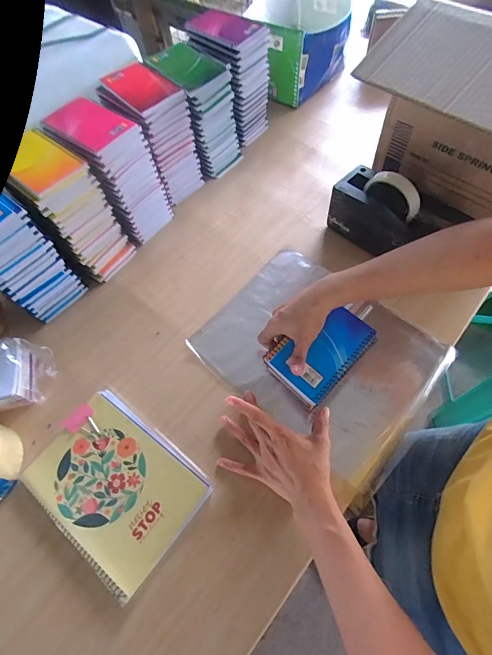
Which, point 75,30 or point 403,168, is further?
point 75,30

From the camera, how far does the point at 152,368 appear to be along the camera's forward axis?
564 mm

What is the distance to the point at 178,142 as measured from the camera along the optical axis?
2.142 feet

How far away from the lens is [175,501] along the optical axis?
0.461 m

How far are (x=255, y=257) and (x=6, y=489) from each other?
20.73 inches

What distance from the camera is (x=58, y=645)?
0.415m

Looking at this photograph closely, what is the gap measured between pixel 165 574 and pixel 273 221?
23.95 inches

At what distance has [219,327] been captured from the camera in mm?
594

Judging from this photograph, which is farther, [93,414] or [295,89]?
[295,89]

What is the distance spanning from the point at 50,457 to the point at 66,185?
38.9 centimetres

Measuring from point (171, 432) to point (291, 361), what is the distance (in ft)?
0.675

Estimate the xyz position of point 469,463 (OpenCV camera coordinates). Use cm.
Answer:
(27.7, 16.9, 43.3)

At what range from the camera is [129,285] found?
649mm

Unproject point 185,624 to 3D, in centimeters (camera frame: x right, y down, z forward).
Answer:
(-7.1, 34.8, 40.8)

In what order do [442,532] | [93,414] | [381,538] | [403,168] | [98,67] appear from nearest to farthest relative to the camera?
1. [442,532]
2. [93,414]
3. [403,168]
4. [381,538]
5. [98,67]

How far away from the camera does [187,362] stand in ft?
1.850

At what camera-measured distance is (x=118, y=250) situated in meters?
0.659

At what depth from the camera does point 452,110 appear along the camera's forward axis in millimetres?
390

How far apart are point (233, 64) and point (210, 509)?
76.6 cm

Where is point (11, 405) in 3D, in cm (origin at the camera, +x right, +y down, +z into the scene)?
(-35.0, 11.6, 51.9)

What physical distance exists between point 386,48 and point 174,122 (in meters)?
0.350

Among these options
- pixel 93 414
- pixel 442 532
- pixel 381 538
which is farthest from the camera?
pixel 381 538

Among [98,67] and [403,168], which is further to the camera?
[98,67]
